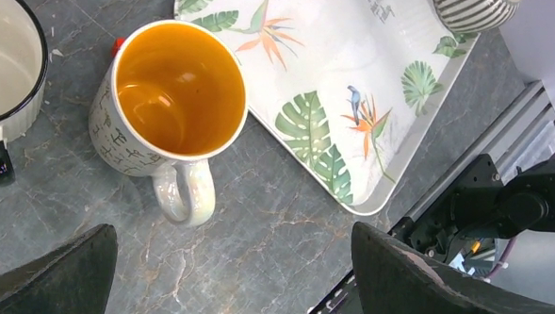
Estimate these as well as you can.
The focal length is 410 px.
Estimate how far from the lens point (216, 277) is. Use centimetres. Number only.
36.4
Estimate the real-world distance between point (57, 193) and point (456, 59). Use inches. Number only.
20.4
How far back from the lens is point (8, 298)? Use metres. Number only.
0.075
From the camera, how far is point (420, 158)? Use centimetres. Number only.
53.0
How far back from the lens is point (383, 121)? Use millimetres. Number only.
493
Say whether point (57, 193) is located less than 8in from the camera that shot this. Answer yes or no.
no
